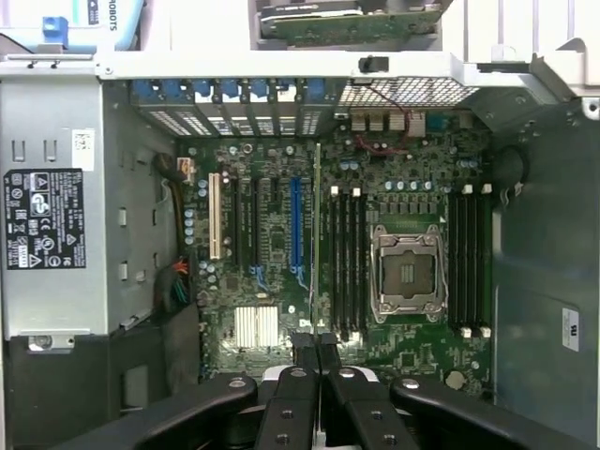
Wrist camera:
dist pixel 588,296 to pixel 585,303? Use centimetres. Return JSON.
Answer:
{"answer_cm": 0.7}
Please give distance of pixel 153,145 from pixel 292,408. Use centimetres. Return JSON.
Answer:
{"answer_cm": 29.0}
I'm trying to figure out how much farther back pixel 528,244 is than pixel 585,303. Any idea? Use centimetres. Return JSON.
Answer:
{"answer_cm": 7.3}
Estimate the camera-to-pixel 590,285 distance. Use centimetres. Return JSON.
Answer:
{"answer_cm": 25.6}
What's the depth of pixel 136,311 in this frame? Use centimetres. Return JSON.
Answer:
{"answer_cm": 28.2}
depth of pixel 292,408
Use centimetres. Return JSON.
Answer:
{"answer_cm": 8.6}
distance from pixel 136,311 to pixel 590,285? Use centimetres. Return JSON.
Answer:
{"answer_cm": 33.0}
